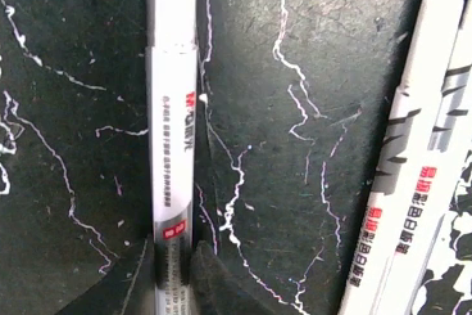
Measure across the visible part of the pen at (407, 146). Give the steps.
True size ≈ 1.0 cm
Opposite edges: (384, 140), (425, 151)
Apparent size = sqrt((425 - 384)^2 + (151 - 140)^2) = 42 px
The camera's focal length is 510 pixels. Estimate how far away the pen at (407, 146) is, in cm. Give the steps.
Depth = focal length * true size / apparent size = 510 * 1.0 / 42 = 12.1 cm
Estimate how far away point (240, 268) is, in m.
0.155
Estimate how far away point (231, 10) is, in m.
0.110
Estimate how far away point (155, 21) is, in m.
0.104
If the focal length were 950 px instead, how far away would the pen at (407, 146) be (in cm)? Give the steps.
Depth = focal length * true size / apparent size = 950 * 1.0 / 42 = 22.6 cm
